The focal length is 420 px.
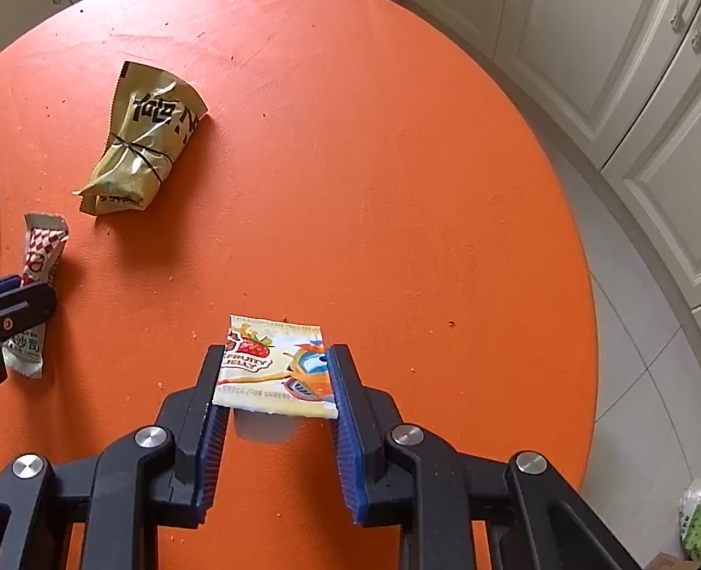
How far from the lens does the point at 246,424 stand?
10.1 cm

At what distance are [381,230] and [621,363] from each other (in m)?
0.89

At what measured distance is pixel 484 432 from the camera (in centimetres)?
13.2

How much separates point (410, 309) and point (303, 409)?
67 millimetres

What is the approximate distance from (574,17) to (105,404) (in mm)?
909

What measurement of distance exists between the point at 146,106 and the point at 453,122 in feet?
0.45

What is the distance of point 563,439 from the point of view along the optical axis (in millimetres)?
129

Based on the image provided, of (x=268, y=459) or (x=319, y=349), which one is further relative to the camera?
(x=268, y=459)

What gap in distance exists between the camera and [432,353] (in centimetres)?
14.1

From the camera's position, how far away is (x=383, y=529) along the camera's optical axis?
124 mm

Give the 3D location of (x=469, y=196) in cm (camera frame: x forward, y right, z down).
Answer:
(15.8, 4.8, -3.4)

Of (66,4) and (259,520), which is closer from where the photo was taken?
(259,520)

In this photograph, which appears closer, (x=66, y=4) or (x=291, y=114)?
(x=291, y=114)

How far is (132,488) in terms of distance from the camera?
0.06 metres

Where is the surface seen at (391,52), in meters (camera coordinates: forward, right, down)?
(0.183, 0.025, -0.113)

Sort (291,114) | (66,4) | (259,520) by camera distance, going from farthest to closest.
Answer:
(66,4), (291,114), (259,520)

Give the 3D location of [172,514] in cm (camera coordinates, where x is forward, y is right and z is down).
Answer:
(6.3, -3.0, 4.3)

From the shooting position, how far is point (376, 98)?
0.571 feet

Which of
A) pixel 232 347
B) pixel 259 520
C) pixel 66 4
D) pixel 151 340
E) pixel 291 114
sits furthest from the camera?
pixel 66 4

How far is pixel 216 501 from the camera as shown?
12.9 cm

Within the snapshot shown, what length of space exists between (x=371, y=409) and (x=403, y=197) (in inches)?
3.65

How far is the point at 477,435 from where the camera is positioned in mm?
132

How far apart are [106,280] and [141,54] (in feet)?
0.48
